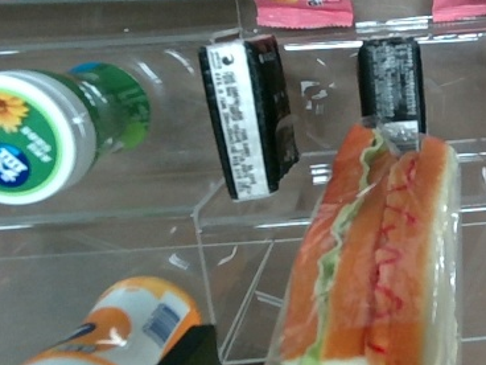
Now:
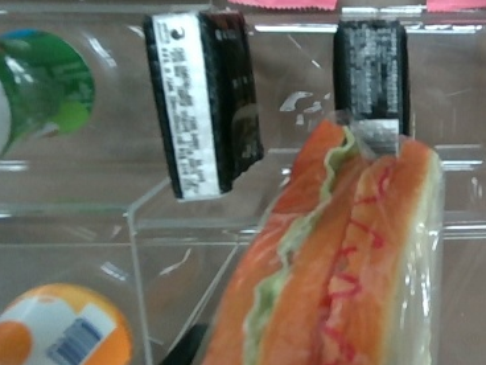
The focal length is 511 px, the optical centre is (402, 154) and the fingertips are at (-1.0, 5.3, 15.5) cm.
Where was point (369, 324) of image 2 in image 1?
[411, 281]
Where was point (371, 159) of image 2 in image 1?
[398, 155]
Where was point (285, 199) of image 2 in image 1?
[331, 191]
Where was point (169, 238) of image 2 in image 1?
[225, 233]
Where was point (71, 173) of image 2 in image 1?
[134, 184]
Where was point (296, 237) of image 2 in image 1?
[345, 221]
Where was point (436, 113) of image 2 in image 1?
[448, 110]
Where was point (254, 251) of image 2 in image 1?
[312, 234]
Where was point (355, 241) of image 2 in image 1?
[393, 221]
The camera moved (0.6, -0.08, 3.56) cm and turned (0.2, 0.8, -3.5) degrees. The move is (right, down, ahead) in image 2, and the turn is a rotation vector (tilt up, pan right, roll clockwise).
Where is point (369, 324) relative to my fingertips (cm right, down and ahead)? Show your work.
Match in image 1: (411, 281)
Lens distortion: small
Corrected for the turn = (411, 281) rotated by (-0.2, -0.8, 3.5) degrees = (396, 283)
Shift in y = 283 − 324 = -41 px
Pixels from centre = 283 − 154 = 129 px
Depth = (focal length × move down − pixels from centre × move ahead) / shift = (511 × (-0.08) − 129 × 3.56) / (-41) = (-40.88 − 459.24) / (-41) = -500.12 / (-41) = 12.2 cm
Right of the camera = (x − centre x) × depth / focal length = (369 − 402) × 12.2 / 511 = -0.8 cm
Down from the camera = (y − centre y) × depth / focal length = (324 − 154) × 12.2 / 511 = 4.1 cm
Offset = (right, down, depth) − fingertips = (-0.8, 4.1, 12.2) − (-1.0, 5.3, 15.5) = (0.2, -1.2, -3.3) cm
Would closing now pinch that exact spot? maybe
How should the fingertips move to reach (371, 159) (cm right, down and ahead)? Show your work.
Match in image 1: (398, 155)
Lens distortion: small
Corrected for the turn = (398, 155) rotated by (-0.2, -0.8, 3.5) degrees = (391, 156)
Shift in x = 391 − 371 = 20 px
Pixels from centre = 391 − 402 = -11 px
Depth = (focal length × move right − pixels from centre × move ahead) / shift = (511 × 0.6 − (-11) × 3.56) / 20 = (306.6 − (-39.16)) / 20 = 345.76 / 20 = 17.3 cm
Right of the camera = (x − centre x) × depth / focal length = (371 − 402) × 17.3 / 511 = -1.0 cm
Down from the camera = (y − centre y) × depth / focal length = (159 − 154) × 17.3 / 511 = 0.2 cm
Offset = (right, down, depth) − fingertips = (-1.0, 0.2, 17.3) − (-1.0, 5.3, 15.5) = (0.0, -5.1, 1.8) cm
Would closing now pinch that exact spot? no
